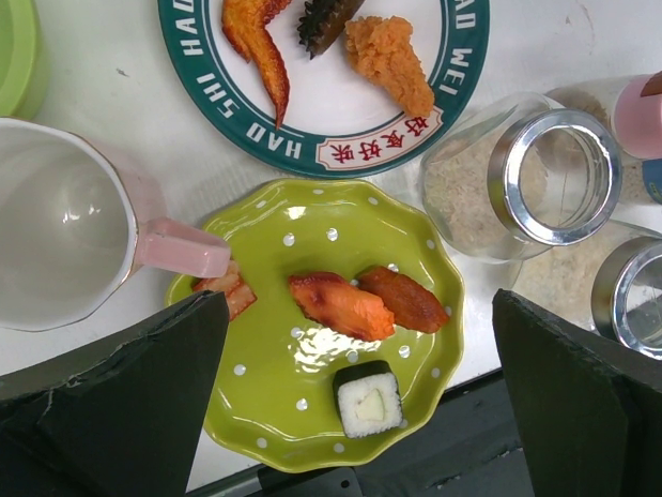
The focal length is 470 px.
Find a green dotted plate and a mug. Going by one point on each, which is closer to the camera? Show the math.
Green dotted plate: at (307, 226), depth ≈ 30.4 cm
Mug: at (36, 223), depth ≈ 25.2 cm
Compare the depths: 25.2 < 30.4
Answer: mug
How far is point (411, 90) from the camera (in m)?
0.287
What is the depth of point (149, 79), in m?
0.281
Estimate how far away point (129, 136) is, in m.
0.283
